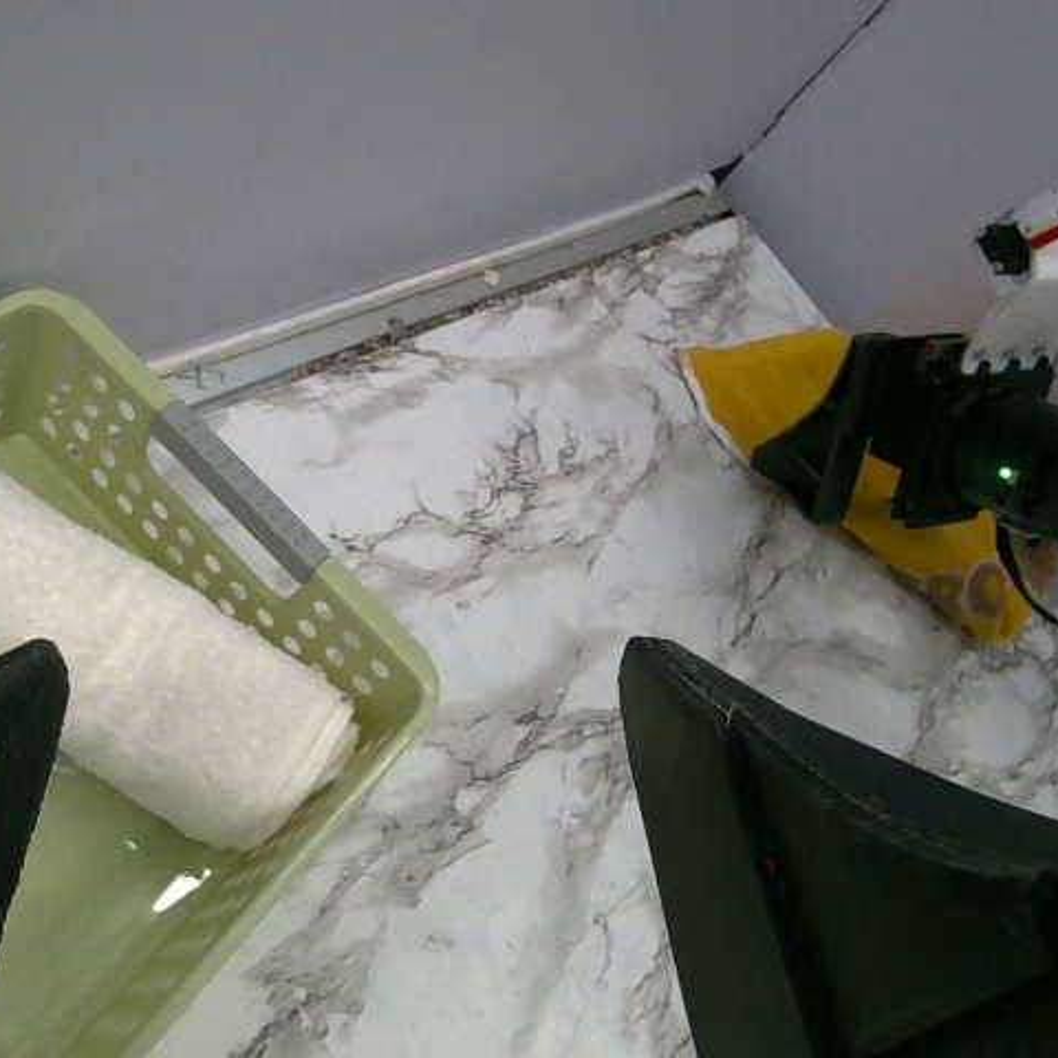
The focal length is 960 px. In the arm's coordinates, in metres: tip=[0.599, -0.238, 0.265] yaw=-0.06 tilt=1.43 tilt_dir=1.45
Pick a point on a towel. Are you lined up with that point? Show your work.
Towel: at (212, 732)
Going straight down, the gripper lands at: (103, 911)
Gap right in the picture ~ 0.018 m
Gap up in the picture ~ 0.046 m
Picture right, in the arm's axes = (cos(yaw), sin(yaw)) = (cos(-0.06), sin(-0.06)) = (0.998, -0.060)
Picture up, in the arm's axes = (-sin(yaw), cos(yaw)) = (0.060, 0.998)
Move = gap right * picture right + gap up * picture up = 0.018 * (0.998, -0.060) + 0.046 * (0.060, 0.998) = (0.021, 0.045) m
Target = tip + move = (0.599, -0.238) + (0.021, 0.045) = (0.620, -0.193) m
Length of the move = sqrt(0.021**2 + 0.045**2) = 0.050 m
Lined up (within 0.02 m)? 0.050 >= 0.02, so no
